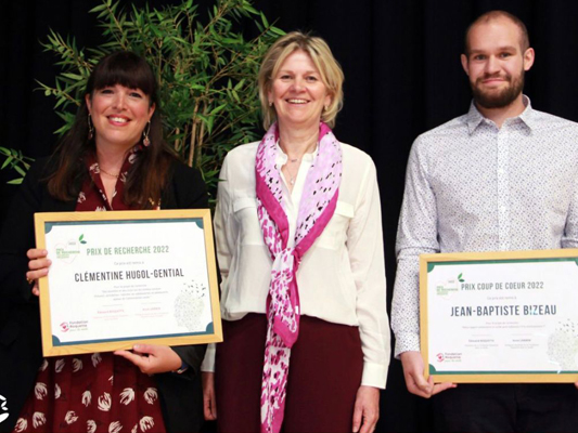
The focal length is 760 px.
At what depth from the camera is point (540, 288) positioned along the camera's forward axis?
2157 mm

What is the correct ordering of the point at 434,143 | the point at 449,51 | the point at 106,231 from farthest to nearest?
the point at 449,51, the point at 434,143, the point at 106,231

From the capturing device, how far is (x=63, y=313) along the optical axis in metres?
2.03

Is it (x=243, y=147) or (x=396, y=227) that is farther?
(x=396, y=227)

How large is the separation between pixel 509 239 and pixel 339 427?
760 mm

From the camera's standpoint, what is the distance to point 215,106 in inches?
113

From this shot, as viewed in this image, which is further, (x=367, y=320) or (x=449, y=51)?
(x=449, y=51)

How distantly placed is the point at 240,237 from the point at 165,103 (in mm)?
566

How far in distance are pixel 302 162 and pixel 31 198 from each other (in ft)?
2.67

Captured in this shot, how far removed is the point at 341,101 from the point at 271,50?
0.29 m

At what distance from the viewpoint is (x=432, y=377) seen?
2.18 metres

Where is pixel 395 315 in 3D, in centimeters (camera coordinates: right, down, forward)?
(33, 31, 234)

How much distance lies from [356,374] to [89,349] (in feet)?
2.57

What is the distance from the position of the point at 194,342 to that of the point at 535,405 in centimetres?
101

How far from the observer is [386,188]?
11.4 ft

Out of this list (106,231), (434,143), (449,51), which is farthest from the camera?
(449,51)

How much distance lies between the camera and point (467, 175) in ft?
7.80

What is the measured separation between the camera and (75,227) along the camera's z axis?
2075 mm

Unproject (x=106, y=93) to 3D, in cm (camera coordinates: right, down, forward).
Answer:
(-54, -37, 227)

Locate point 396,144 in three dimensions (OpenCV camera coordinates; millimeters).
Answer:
(492, -330, 3468)

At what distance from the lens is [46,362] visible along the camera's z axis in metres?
2.12

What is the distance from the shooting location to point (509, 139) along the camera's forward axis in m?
2.40

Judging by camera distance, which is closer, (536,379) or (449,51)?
(536,379)
